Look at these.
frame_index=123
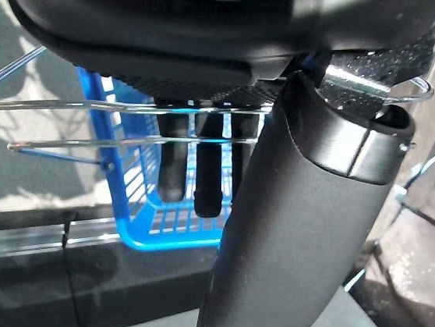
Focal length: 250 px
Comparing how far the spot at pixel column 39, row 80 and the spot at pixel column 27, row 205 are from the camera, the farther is the spot at pixel column 27, row 205.
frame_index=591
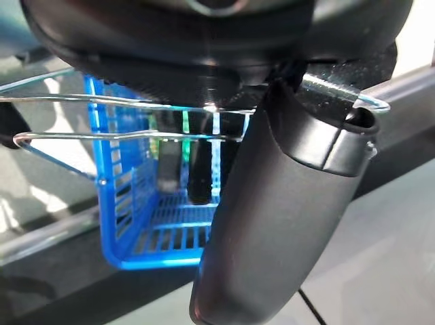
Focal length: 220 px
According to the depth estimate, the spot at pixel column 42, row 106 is 0.498 m from the camera.
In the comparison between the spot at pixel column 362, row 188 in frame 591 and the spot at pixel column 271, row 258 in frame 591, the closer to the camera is the spot at pixel column 271, row 258 in frame 591.
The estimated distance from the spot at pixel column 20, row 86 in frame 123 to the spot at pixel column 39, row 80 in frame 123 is 0.039 m.
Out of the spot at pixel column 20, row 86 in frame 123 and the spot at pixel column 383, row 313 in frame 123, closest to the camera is the spot at pixel column 20, row 86 in frame 123.
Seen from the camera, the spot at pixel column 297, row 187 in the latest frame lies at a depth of 0.065 m.
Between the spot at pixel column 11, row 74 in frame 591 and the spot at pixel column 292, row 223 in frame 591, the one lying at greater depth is the spot at pixel column 11, row 74 in frame 591.
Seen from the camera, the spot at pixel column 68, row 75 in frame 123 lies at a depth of 0.563 m.
